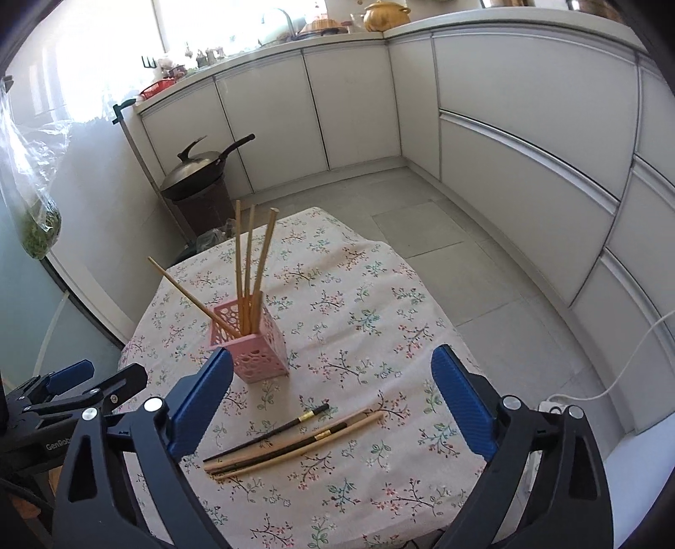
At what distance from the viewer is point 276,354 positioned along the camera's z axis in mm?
309

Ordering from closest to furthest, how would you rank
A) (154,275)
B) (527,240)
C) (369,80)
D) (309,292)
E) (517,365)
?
(309,292) < (517,365) < (527,240) < (154,275) < (369,80)

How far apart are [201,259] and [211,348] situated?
37.3 cm

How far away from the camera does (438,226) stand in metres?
0.919

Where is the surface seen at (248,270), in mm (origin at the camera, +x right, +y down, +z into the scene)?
(-107, -11, 314)

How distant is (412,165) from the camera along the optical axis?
1.239 m

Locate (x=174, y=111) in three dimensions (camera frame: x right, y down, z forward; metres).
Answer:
(-0.717, -0.758, 0.830)

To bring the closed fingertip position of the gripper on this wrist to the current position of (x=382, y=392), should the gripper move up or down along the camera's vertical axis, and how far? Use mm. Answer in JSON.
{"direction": "down", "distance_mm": 104}

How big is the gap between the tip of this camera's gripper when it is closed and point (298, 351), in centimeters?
25.0

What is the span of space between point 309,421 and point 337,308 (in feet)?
0.590

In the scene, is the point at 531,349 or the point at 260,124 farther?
the point at 260,124

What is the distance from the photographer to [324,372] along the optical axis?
33.3 cm

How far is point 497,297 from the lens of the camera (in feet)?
2.133

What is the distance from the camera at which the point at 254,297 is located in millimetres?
305

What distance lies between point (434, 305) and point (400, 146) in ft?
3.748

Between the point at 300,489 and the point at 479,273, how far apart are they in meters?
0.751

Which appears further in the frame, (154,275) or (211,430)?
(154,275)

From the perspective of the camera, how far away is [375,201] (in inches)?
44.04

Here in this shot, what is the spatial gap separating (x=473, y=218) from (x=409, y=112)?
564 millimetres

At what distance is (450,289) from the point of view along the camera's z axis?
2.317ft

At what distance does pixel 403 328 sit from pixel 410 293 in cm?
6.6

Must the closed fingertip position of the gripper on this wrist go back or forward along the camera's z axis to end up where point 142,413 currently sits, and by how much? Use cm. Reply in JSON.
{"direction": "back", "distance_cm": 7.0}

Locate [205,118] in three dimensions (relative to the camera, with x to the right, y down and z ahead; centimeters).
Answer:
(-57.6, -72.3, 90.6)

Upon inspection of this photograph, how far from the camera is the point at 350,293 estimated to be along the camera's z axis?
42.3 cm

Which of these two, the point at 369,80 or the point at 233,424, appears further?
the point at 369,80

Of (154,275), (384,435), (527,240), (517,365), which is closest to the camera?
(384,435)

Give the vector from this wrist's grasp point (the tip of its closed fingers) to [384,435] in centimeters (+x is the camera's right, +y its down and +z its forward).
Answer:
(5.8, 14.6, 13.2)
